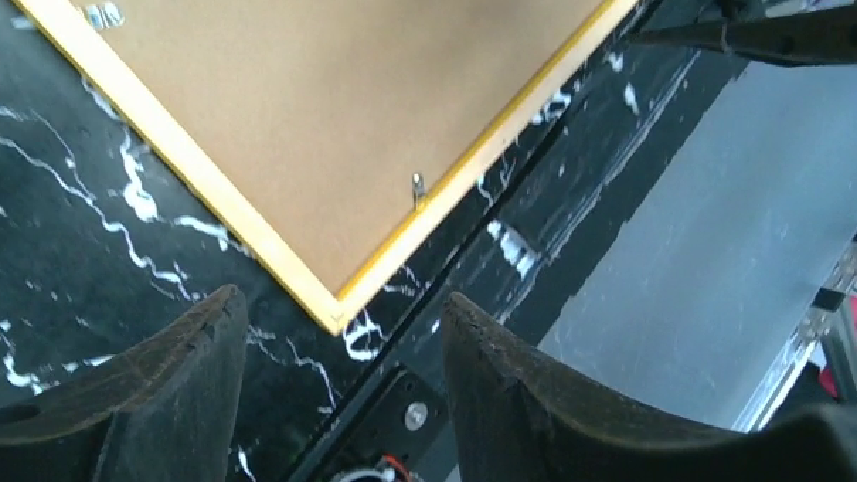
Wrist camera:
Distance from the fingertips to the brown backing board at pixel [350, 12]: 9 inches.
